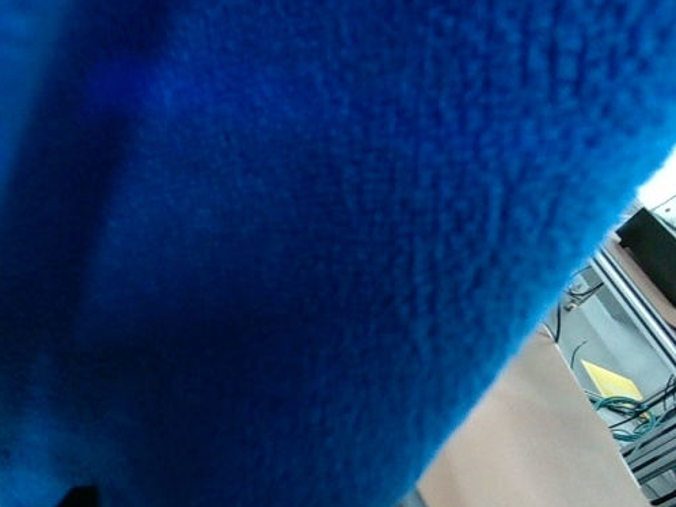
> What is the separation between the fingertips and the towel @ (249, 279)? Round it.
0.09 m.
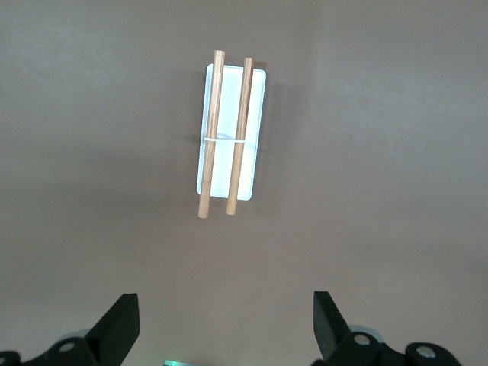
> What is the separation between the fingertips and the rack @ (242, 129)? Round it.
0.32 m.
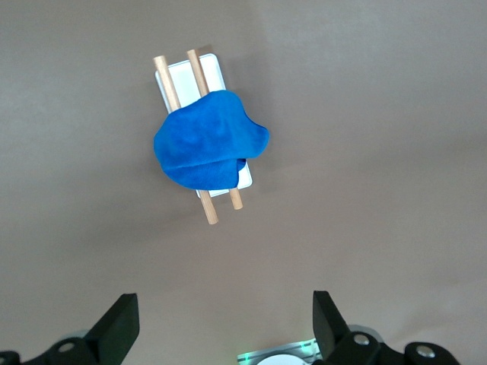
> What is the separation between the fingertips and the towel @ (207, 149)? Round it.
0.26 m.
